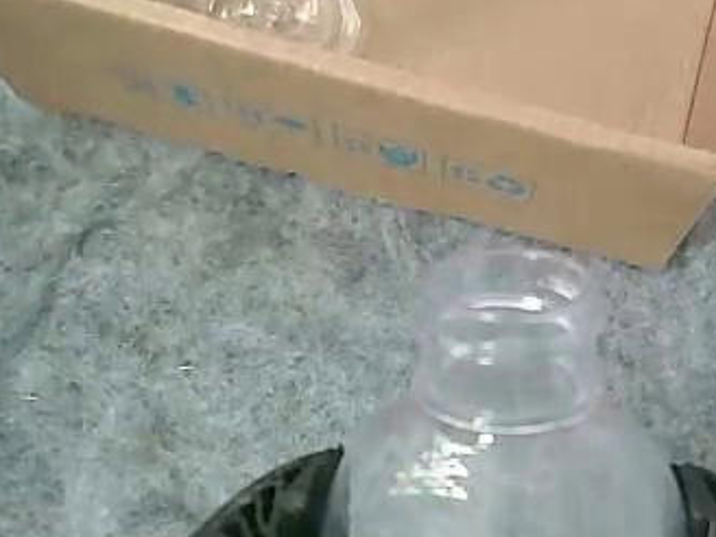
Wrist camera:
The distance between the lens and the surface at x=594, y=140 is 170 millimeters.
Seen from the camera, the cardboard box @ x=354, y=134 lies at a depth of 198 millimeters.
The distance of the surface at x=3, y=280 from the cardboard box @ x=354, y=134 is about 88 millimeters.
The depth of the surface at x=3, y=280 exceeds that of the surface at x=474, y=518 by 109 millimeters.
